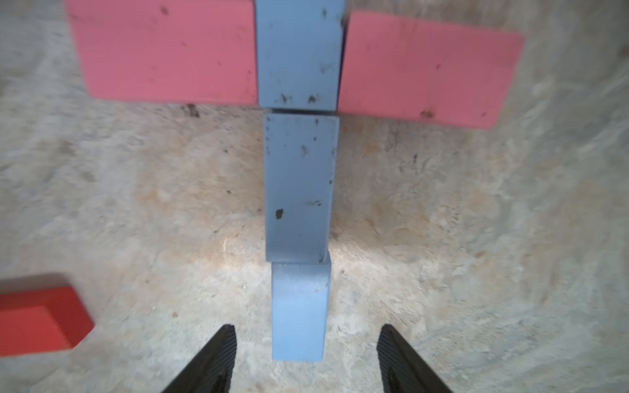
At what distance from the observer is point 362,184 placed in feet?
0.350

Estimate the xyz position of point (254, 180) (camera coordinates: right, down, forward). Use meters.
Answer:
(-0.024, -0.012, 0.104)

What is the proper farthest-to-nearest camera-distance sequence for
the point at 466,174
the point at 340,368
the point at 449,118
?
the point at 340,368 > the point at 466,174 > the point at 449,118

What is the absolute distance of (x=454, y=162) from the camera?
104mm

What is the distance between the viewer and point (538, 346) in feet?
0.475

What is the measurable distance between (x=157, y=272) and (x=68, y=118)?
0.252 ft

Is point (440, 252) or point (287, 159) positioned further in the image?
point (440, 252)

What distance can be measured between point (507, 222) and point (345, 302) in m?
0.095

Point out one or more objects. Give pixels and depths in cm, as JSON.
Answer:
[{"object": "flat light blue block", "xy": [298, 313], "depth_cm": 11.4}]

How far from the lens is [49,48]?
0.086 meters

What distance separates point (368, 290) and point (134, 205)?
0.425 feet

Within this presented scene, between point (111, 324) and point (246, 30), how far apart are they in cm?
16.7

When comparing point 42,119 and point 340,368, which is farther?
point 340,368

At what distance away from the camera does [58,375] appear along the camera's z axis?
14.8 cm

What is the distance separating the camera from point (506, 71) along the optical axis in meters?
0.078

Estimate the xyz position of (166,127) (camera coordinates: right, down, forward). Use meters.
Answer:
(-0.060, -0.032, 0.096)

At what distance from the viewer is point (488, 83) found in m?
0.079

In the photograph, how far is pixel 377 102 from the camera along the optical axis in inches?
3.20
